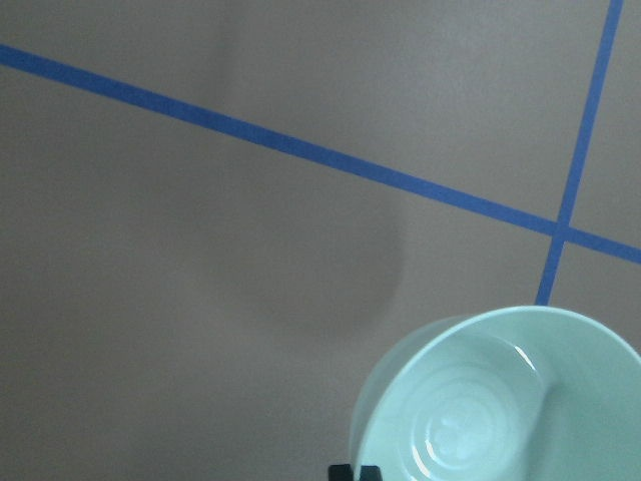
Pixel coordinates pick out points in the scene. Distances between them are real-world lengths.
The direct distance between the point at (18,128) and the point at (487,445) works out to 28.7 centimetres.
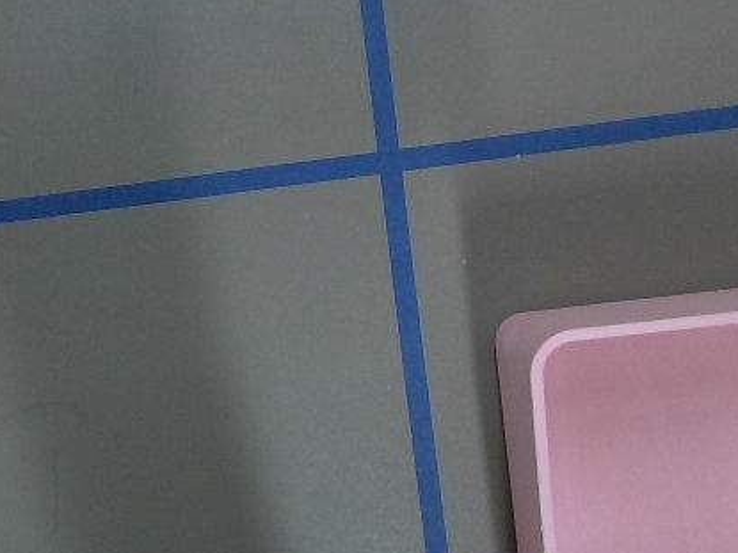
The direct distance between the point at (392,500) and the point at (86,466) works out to 14.0 centimetres.
